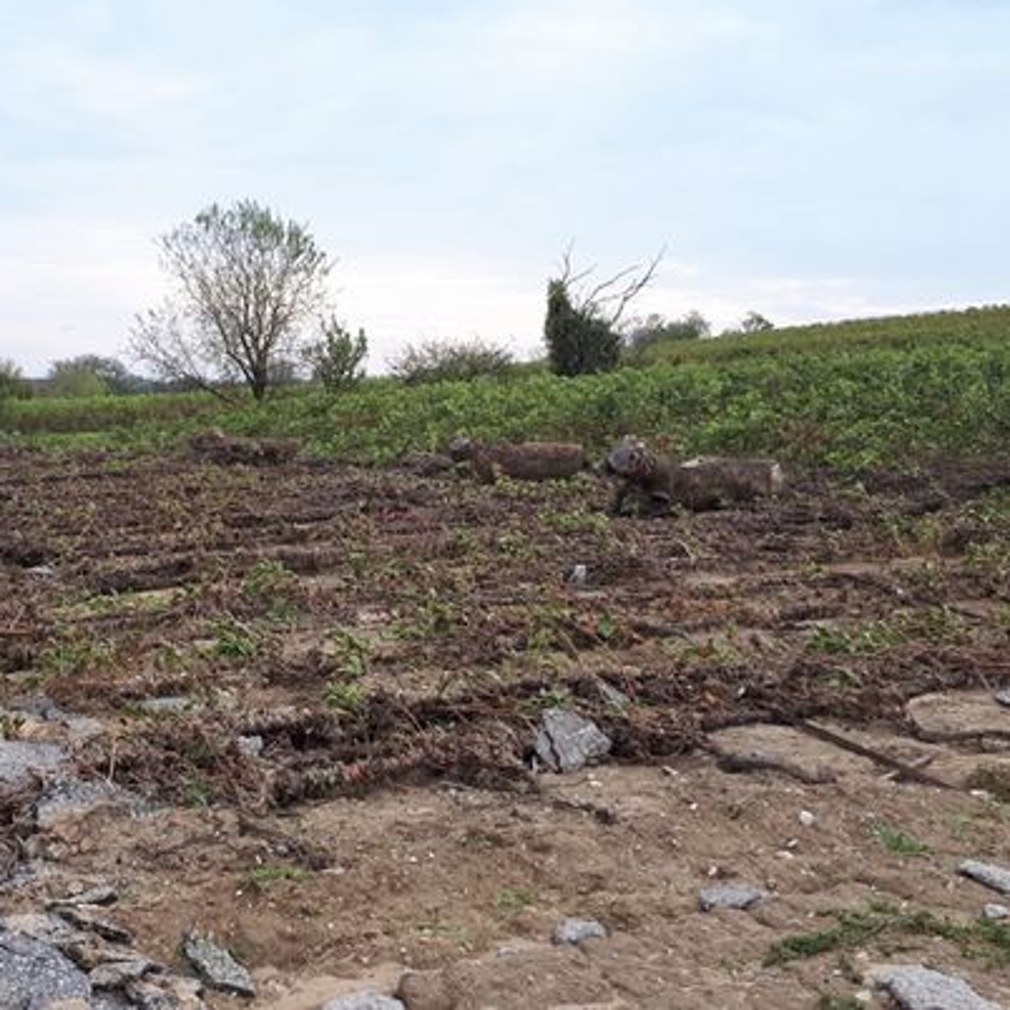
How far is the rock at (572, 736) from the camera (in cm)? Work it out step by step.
Endpoints: (532, 743), (612, 742)
Physical size ≈ 32.3 cm
Size in the image = sqrt((612 - 532)^2 + (743 - 742)^2) = 80 px
Focal length ≈ 1240 px
Distance = focal length * physical size / size in the image = 1240 * 32.3 / 80 = 500.6 cm
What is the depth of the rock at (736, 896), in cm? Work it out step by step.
Endpoints: (697, 897), (766, 894)
Physical size ≈ 21.2 cm
Size in the image = sqrt((766 - 697)^2 + (897 - 894)^2) = 69 px
Distance = focal length * physical size / size in the image = 1240 * 21.2 / 69 = 381.0 cm
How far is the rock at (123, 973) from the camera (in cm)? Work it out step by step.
Endpoints: (88, 976), (158, 968)
Physical size ≈ 18.6 cm
Size in the image = sqrt((158 - 88)^2 + (976 - 968)^2) = 70 px
Distance = focal length * physical size / size in the image = 1240 * 18.6 / 70 = 329.5 cm
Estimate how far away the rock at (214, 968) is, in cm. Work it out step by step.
Endpoints: (186, 933), (254, 996)
Physical size ≈ 25.4 cm
Size in the image = sqrt((254 - 186)^2 + (996 - 933)^2) = 93 px
Distance = focal length * physical size / size in the image = 1240 * 25.4 / 93 = 338.7 cm
